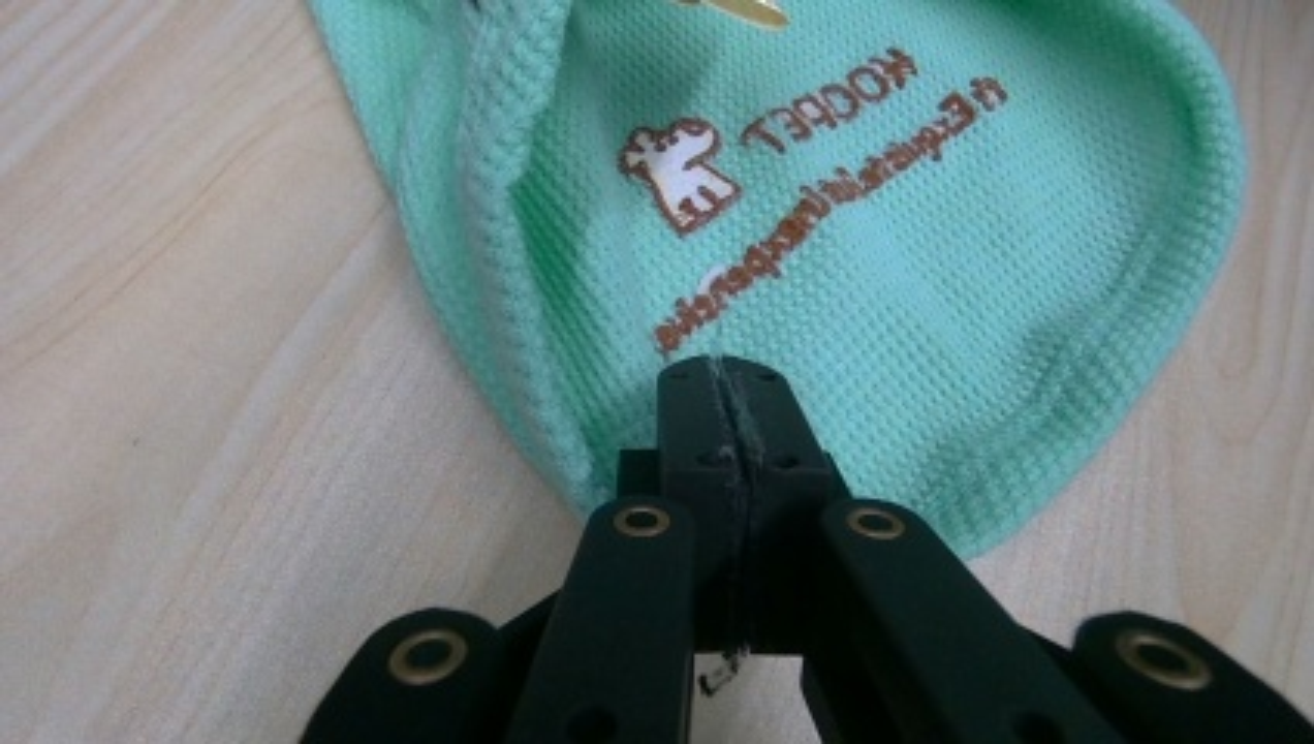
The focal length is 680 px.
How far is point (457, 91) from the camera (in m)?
0.11
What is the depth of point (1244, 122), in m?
0.15
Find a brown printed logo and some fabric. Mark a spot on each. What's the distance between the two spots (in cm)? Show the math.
Brown printed logo: pixel (667, 153), depth ≈ 11.5 cm
Fabric: pixel (897, 199), depth ≈ 13.5 cm
Offset across the image ≈ 4.7 cm
Depth offset = 13.5 − 11.5 = 2.0 cm
Straight-line distance = √(offset across the image² + depth offset²) = √(4.7² + 2.0²) = 5.1 cm
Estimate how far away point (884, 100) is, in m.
0.14
